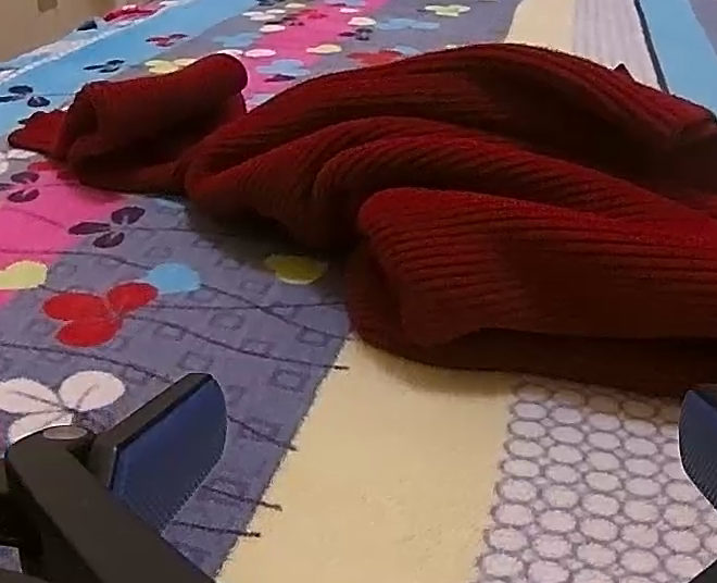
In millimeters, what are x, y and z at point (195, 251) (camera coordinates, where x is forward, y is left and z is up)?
(527, 107, 25)

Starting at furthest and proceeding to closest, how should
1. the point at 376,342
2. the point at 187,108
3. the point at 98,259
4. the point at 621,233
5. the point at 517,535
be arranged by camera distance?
the point at 187,108, the point at 98,259, the point at 376,342, the point at 621,233, the point at 517,535

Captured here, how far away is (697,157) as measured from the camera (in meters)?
0.41

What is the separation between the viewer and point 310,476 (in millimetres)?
346

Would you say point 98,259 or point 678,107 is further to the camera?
point 98,259

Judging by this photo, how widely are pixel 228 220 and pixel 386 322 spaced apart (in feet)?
0.59

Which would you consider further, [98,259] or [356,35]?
[356,35]

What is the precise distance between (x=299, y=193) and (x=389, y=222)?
0.09 metres

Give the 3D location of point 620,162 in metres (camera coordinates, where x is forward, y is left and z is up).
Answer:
(0.419, -0.141, 0.068)

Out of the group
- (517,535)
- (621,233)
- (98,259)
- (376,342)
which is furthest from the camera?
(98,259)

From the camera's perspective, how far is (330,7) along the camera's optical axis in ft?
3.94

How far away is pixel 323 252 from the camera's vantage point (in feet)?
1.71

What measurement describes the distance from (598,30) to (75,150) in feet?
2.65

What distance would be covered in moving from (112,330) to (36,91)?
19.59 inches

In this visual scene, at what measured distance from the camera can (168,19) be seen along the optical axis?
3.676ft

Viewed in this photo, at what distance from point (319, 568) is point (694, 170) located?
288 mm

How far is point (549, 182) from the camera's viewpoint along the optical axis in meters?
0.40

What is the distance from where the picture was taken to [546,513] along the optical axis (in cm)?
32.2

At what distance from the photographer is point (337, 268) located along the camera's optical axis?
1.650ft

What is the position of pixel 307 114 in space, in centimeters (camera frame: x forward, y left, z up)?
(50.2, 3.3, 11.0)

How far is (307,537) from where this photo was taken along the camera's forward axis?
0.32 metres

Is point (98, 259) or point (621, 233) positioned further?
point (98, 259)

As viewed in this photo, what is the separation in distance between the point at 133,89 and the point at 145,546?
563mm
